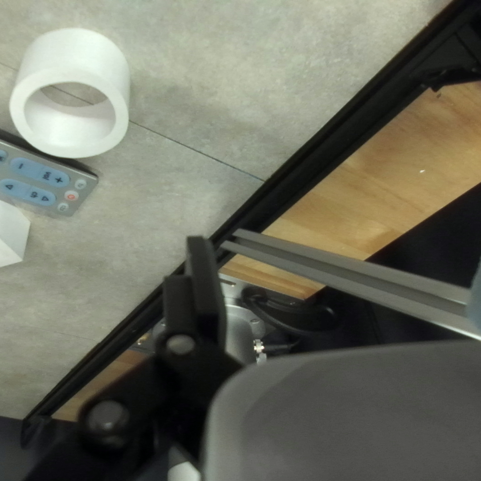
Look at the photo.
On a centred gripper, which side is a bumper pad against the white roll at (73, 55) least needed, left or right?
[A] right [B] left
[A]

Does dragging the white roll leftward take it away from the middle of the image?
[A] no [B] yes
[B]

